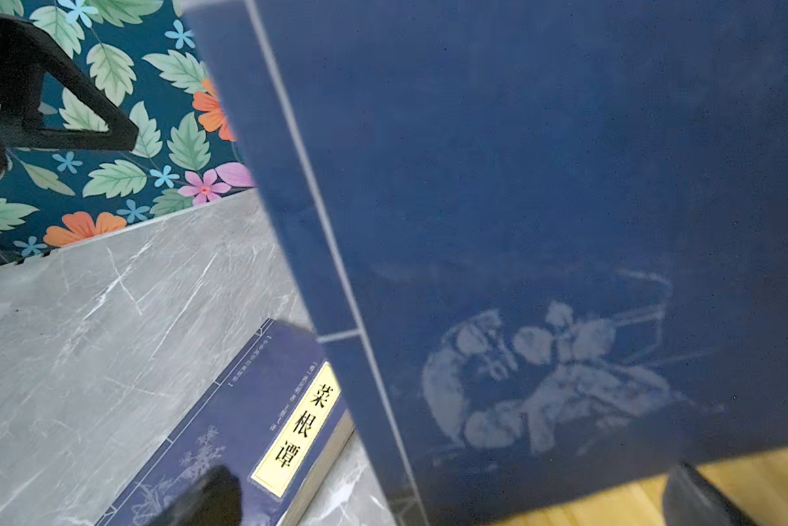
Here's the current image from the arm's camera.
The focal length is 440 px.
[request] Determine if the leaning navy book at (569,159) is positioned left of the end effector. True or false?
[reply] false
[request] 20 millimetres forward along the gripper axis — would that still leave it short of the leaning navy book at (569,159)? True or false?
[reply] false
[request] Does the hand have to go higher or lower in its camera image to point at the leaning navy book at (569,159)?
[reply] up
